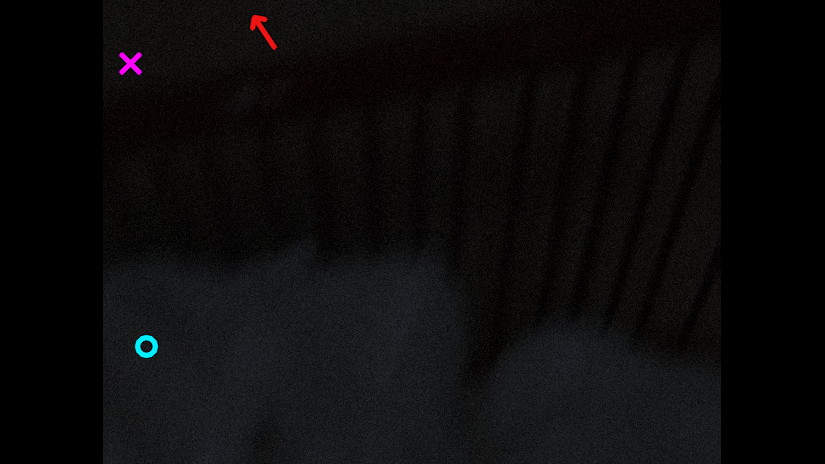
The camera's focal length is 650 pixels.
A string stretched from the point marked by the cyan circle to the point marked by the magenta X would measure 8 cm.
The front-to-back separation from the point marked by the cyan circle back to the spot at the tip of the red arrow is 3 cm.
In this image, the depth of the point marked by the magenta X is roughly 23 cm.
